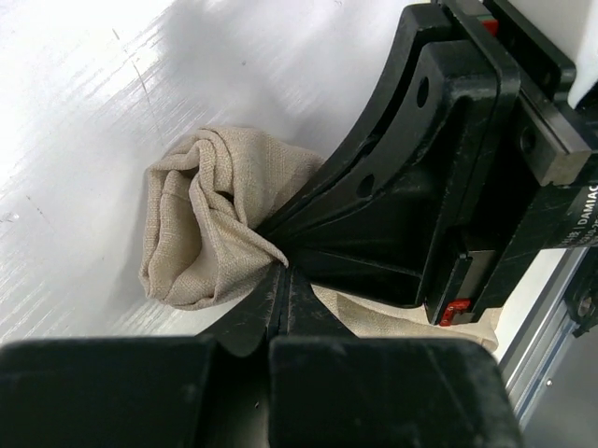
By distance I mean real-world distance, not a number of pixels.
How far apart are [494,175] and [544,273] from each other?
33.6 cm

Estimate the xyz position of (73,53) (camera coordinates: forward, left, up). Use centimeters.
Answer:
(12.8, 8.1, 6.2)

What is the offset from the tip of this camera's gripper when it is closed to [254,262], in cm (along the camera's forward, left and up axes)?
(-1.1, 1.2, 0.4)

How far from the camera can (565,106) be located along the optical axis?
0.263ft

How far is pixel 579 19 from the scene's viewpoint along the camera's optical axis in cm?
8.0

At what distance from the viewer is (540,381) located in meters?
0.423

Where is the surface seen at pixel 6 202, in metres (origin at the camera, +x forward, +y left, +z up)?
(0.126, 0.103, 0.009)

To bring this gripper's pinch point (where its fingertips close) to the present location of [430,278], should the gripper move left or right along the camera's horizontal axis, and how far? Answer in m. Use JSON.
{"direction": "right", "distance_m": 0.054}

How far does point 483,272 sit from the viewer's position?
11.7cm

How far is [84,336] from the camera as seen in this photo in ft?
0.485

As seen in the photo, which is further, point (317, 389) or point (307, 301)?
point (307, 301)

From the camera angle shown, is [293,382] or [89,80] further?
[89,80]

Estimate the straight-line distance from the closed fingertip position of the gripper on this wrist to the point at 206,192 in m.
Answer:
0.044

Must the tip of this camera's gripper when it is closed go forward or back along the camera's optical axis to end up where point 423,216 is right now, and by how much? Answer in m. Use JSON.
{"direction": "back", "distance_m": 0.029}

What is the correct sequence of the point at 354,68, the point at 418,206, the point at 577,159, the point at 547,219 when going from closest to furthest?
the point at 577,159, the point at 547,219, the point at 418,206, the point at 354,68

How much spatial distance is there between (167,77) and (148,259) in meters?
0.074

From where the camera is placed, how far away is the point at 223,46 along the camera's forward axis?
155 millimetres

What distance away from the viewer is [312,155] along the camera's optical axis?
0.168 metres

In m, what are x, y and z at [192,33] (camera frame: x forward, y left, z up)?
(0.148, 0.044, 0.080)

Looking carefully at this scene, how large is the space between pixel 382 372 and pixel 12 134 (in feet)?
0.480

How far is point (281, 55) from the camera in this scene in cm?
17.1

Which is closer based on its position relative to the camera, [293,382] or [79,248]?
[293,382]

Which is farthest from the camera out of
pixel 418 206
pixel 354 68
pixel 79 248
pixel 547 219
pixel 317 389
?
pixel 354 68

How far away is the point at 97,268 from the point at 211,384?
12.8cm

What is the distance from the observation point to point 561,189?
88mm

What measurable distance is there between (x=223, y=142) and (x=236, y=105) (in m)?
0.030

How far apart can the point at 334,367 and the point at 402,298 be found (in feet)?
0.417
